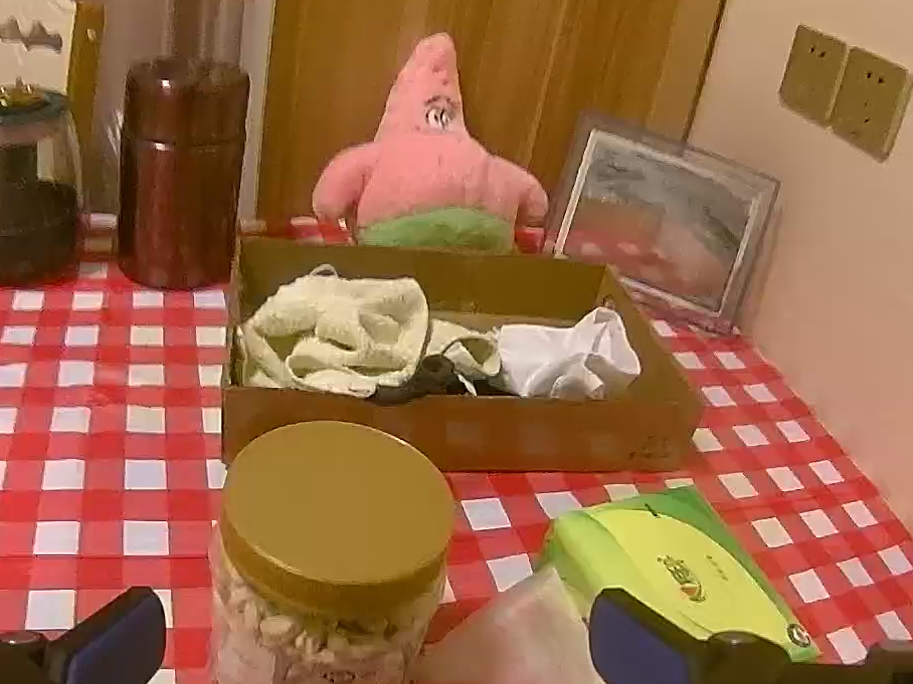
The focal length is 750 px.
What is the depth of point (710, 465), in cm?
55.8
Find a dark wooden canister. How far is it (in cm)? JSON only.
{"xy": [182, 174], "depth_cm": 59.7}
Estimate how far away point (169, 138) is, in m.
0.58
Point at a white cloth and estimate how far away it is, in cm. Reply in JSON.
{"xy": [568, 358], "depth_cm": 49.5}
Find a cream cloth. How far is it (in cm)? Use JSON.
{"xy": [339, 326], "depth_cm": 48.6}
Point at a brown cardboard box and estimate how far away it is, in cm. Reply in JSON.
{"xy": [468, 438], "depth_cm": 49.2}
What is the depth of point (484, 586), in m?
0.44
